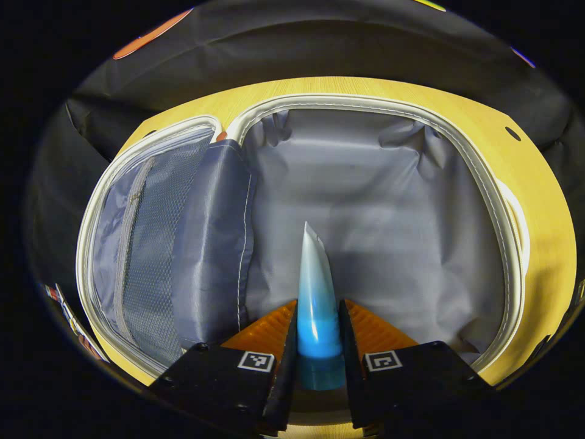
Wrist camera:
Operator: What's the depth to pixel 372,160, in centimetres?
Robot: Around 17.6 centimetres.
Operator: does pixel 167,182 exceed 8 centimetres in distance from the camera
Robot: yes
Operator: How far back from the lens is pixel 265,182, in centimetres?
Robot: Close to 17.9 centimetres.
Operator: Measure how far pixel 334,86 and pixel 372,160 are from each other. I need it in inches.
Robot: Estimated: 9.4 inches.
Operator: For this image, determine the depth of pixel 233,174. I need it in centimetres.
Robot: It's roughly 13.2 centimetres from the lens.
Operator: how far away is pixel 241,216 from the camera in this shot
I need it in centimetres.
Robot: Depth: 13.5 centimetres.
